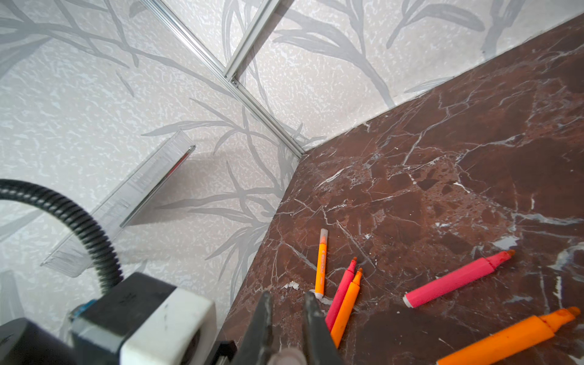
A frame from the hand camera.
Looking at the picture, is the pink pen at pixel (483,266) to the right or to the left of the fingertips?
Right.
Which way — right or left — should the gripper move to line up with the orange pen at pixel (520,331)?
Right.
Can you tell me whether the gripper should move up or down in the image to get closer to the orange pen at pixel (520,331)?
Down.
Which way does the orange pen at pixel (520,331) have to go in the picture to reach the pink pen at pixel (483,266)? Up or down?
Up.
